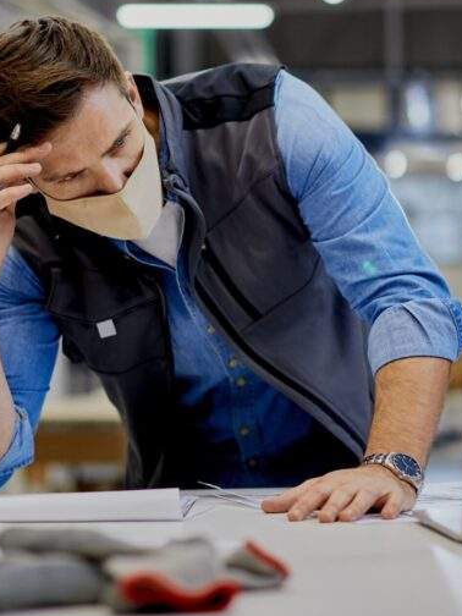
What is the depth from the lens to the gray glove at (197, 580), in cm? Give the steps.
Opposite edges: (109, 582), (289, 569)
Real size across the line of sight ~ 12.0 cm
Apparent size = sqrt((289 - 109)**2 + (582 - 569)**2) = 180 px
Focal length ~ 1190 px
Depth = focal length * real size / apparent size = 1190 * 12.0 / 180 = 79.3 cm
